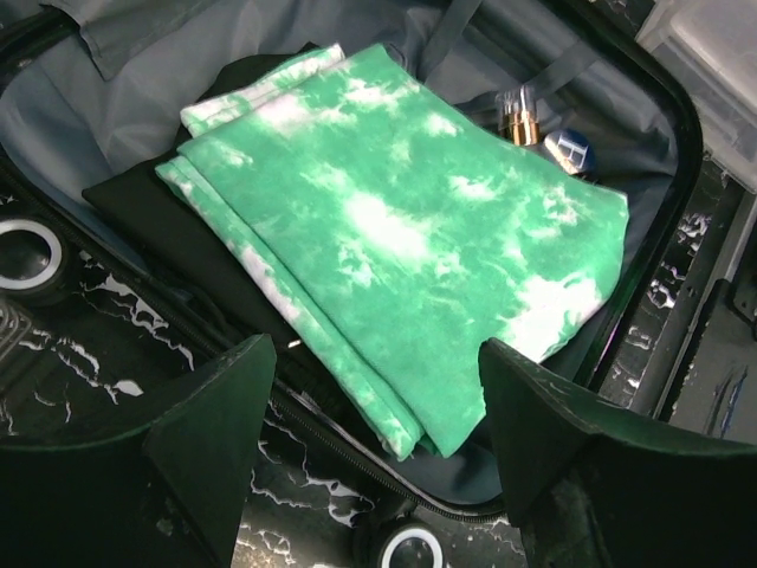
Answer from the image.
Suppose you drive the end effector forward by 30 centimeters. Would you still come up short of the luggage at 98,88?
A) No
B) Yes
A
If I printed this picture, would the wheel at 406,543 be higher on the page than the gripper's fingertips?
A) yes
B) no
B
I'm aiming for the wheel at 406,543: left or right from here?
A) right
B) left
A
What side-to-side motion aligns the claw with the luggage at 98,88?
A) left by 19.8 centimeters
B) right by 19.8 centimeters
A
